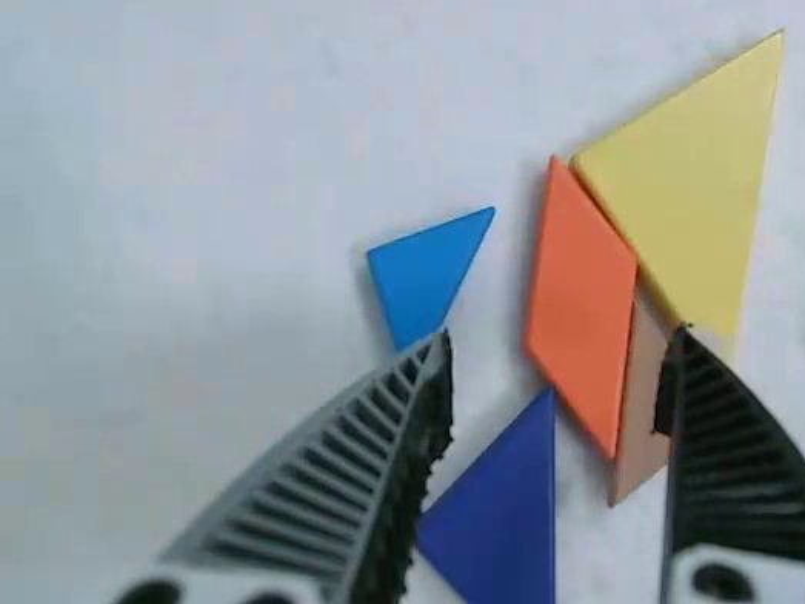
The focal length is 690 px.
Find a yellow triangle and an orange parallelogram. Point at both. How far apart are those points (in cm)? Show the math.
Yellow triangle: pixel (693, 181), depth ≈ 17.3 cm
Orange parallelogram: pixel (584, 304), depth ≈ 16.7 cm
Offset in the image plane ≈ 4.1 cm
Depth offset = 17.3 - 16.7 = 0.6 cm
Distance = sqrt(offset in the image plane^2 + depth offset^2) = sqrt(4.1^2 + 0.6^2) = 4.1 cm
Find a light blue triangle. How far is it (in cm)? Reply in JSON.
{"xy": [424, 271], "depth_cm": 16.8}
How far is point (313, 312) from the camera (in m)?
0.174
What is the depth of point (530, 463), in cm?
16.0
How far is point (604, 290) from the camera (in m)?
0.168
